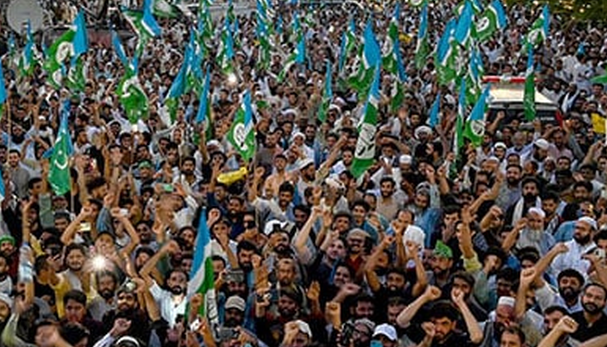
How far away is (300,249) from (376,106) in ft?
8.43

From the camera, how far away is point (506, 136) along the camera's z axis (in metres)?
11.6

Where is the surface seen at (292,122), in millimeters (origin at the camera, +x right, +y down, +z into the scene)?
(-163, -731, 12595)

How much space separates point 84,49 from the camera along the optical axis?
1244 centimetres

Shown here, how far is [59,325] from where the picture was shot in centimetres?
545

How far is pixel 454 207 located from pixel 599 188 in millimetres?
2232

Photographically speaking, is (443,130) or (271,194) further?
(443,130)

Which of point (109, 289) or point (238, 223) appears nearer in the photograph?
point (109, 289)

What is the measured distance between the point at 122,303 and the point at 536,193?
4.44m

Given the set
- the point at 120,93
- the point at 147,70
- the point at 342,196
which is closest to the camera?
the point at 342,196

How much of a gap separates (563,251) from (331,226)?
1.98 meters

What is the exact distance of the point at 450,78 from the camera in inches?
528

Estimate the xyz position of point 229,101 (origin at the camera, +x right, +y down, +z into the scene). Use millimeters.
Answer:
(-1190, -1148, 14049)

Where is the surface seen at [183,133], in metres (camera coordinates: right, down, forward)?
(-1.66, -0.56, 12.07)

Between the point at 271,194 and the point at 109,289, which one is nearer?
the point at 109,289

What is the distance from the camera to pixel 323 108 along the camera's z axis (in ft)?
43.2

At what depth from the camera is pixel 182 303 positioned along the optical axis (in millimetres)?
6329

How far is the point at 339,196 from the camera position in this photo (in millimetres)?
8795

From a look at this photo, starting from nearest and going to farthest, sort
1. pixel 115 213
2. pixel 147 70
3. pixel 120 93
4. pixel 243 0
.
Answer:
pixel 115 213
pixel 120 93
pixel 147 70
pixel 243 0

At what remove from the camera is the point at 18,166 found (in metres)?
9.95

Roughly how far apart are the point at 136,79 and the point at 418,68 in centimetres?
726

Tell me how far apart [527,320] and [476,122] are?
4.90m

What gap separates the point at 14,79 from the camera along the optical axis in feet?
56.1
